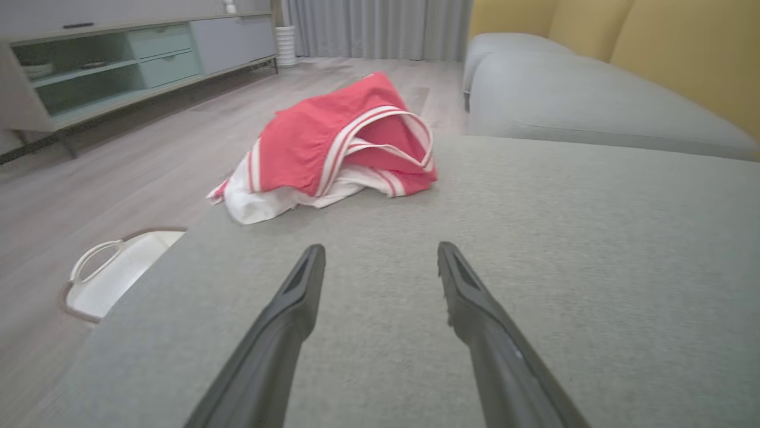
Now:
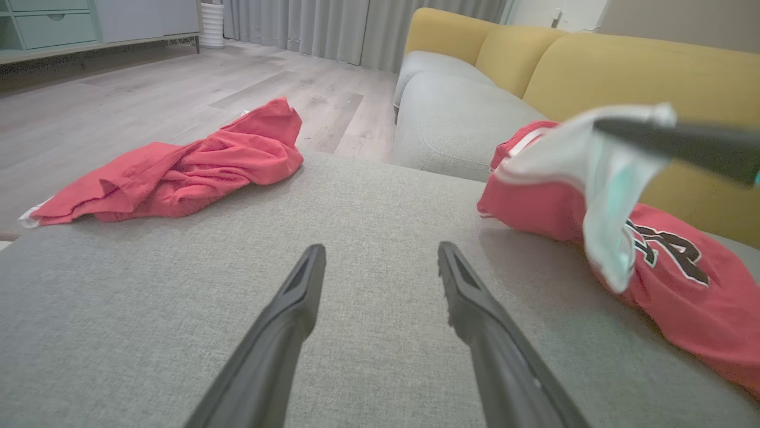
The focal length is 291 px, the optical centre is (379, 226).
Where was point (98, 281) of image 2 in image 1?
[288, 225]
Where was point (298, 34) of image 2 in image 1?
[361, 41]
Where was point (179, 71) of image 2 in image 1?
[265, 90]
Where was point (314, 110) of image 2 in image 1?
hidden
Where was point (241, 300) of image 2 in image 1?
[396, 233]
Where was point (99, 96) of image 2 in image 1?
[207, 119]
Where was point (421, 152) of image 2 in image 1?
[507, 126]
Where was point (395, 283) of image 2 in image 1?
[520, 219]
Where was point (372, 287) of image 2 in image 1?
[500, 222]
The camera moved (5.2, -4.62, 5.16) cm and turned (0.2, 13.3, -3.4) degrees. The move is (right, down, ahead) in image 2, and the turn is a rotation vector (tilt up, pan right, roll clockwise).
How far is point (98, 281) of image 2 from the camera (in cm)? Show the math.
In image 1: (288, 225)
Lens distortion: too large to triangulate
Depth ≈ 19.9 cm
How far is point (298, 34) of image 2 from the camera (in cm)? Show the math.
In image 1: (361, 41)
Lens distortion: small
Without the rotation = (361, 41) rotated by (-0.2, -13.3, 3.4) degrees = (303, 33)
Disparity in x = 303 - 298 = 5 px, too small to triangulate
Depth ≈ 323.9 cm
